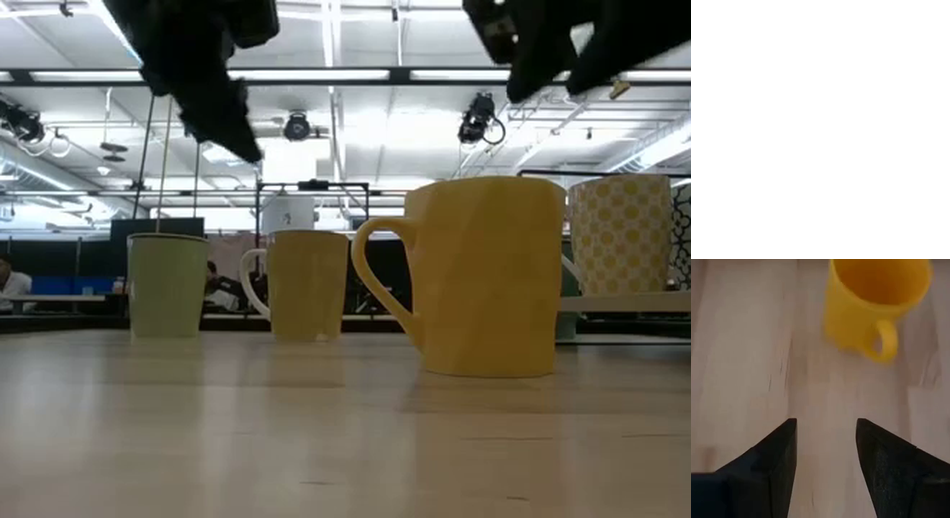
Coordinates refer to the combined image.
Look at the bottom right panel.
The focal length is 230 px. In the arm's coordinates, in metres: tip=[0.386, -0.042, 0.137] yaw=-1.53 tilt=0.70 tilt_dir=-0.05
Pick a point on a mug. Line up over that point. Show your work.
Mug: at (876, 298)
Where the gripper would land: (808, 456)
Offset right in the image ~ 0.069 m
Offset up in the image ~ 0.158 m
Image right, in the arm's axes = (cos(yaw), sin(yaw)) = (cos(-1.53), sin(-1.53)) = (0.041, -0.999)
Image up, in the arm's axes = (-sin(yaw), cos(yaw)) = (0.999, 0.041)
Move = offset right * image right + offset up * image up = 0.069 * (0.041, -0.999) + 0.158 * (0.999, 0.041) = (0.161, -0.062) m
New position = tip + move = (0.386, -0.042) + (0.161, -0.062) = (0.547, -0.104) m
Distance to move = sqrt(0.161**2 + (-0.062)**2) = 0.173 m
Lined up already (within 0.02 m)? 0.173 >= 0.02, so no
